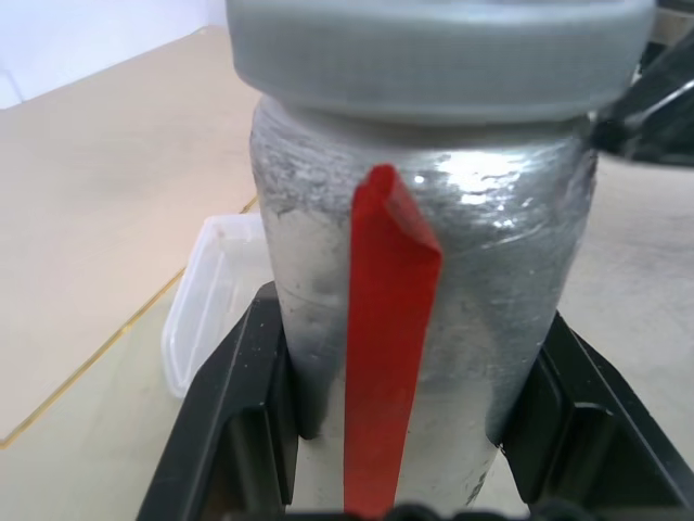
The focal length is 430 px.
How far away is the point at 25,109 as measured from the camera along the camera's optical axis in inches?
20.25

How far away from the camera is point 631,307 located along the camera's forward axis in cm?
25.5

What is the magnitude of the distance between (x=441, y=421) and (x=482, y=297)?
0.073 ft

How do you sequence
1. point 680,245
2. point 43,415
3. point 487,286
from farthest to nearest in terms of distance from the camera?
point 680,245, point 43,415, point 487,286

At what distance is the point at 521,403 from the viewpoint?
0.070 metres

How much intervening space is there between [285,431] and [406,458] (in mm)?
20

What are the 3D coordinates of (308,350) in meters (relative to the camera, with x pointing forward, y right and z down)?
(0.062, -0.006, 0.013)

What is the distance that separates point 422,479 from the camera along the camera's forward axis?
2.90 inches

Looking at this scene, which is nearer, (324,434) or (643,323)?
(324,434)

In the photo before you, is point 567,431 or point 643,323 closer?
point 567,431

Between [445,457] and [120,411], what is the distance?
0.194 m

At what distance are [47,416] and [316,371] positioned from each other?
21.3 centimetres

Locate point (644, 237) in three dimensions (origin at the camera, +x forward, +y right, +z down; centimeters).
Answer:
(30.6, 21.6, -1.8)

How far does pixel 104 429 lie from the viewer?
0.203 meters

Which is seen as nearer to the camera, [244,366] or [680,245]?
[244,366]

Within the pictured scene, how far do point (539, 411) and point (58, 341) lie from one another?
26.5 centimetres

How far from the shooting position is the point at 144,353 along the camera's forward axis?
235 mm

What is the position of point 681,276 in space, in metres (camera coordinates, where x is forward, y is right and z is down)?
(0.274, 0.218, 0.010)

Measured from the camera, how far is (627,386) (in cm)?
6.2

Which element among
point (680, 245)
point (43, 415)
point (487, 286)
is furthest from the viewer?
point (680, 245)

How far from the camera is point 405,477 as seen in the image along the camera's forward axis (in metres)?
0.073

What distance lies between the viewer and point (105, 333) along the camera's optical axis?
24.7 cm
